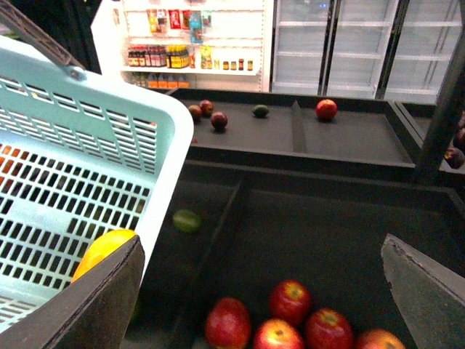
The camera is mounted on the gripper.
Question: Would you need to slide right to line up with the basket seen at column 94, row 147?
Answer: nope

Question: Work out how far the basket is from the camera's viewpoint. No need to be exact.
Answer: 17 inches

